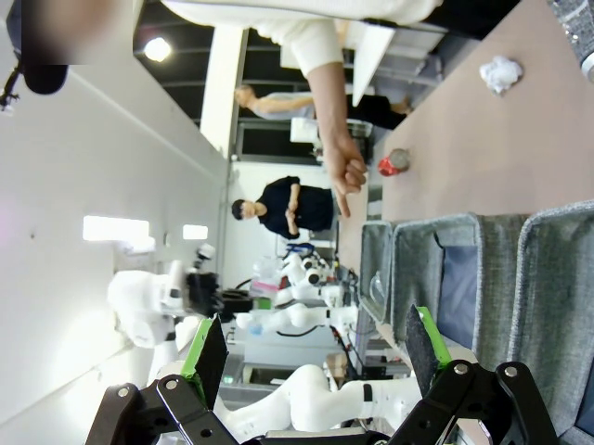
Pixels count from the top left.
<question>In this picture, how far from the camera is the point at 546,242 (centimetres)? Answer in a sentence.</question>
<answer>From where the picture was taken, the point at 546,242 is about 22.8 centimetres away.</answer>
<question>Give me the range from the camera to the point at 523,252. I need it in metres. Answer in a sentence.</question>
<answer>The point at 523,252 appears at a camera distance of 0.230 metres.</answer>
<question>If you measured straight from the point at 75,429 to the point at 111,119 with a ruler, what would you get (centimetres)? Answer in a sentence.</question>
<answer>The vector from the point at 75,429 to the point at 111,119 has a length of 234.2 centimetres.</answer>
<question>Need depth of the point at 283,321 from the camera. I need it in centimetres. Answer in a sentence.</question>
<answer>In camera coordinates, the point at 283,321 has a depth of 192.4 centimetres.</answer>
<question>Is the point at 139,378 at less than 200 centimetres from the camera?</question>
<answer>no</answer>
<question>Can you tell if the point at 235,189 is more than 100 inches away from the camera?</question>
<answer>yes</answer>
